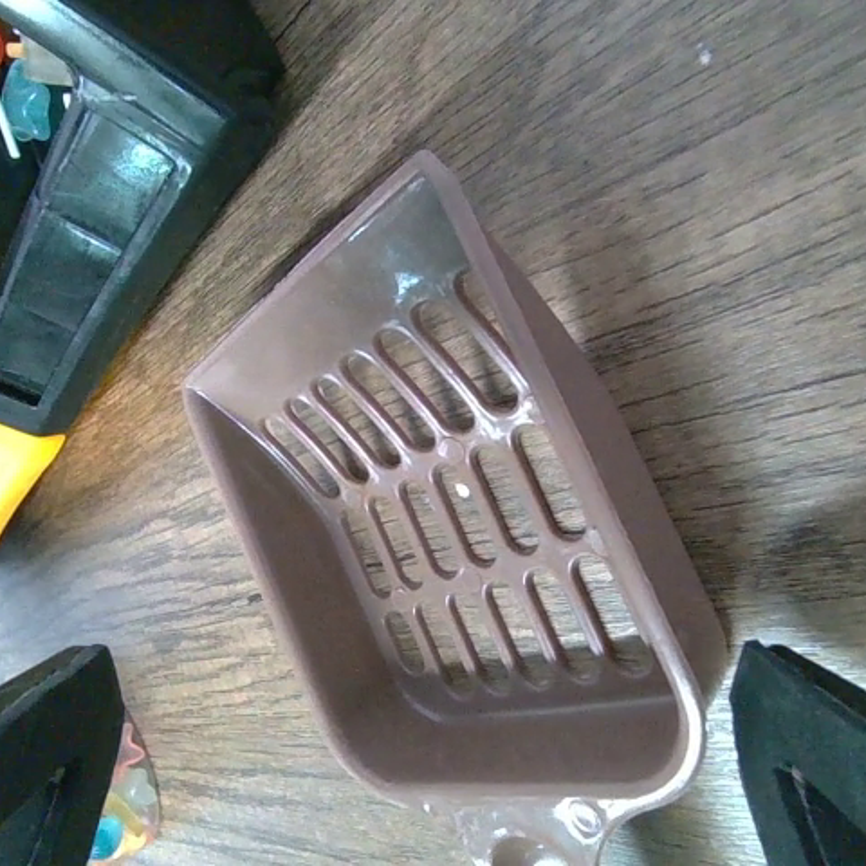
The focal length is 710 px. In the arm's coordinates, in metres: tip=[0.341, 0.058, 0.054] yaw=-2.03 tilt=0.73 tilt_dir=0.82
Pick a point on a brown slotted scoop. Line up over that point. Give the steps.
Brown slotted scoop: pixel (491, 608)
Going straight down, the gripper lands at: (571, 585)
Error right in the image: about -0.017 m
Error up in the image: about -0.011 m
Image right, in the arm's axes = (cos(yaw), sin(yaw)) = (cos(-2.03), sin(-2.03)) = (-0.443, -0.896)
Image up, in the arm's axes = (-sin(yaw), cos(yaw)) = (0.896, -0.443)
Move = error right * image right + error up * image up = -0.017 * (-0.443, -0.896) + (-0.011) * (0.896, -0.443) = (-0.002, 0.020) m
New position = tip + move = (0.341, 0.058) + (-0.002, 0.020) = (0.339, 0.078) m
Distance to move = sqrt((-0.002)^2 + 0.020^2) = 0.02010 m
Lined up already (within 0.02 m)? 0.02010 >= 0.02, so no
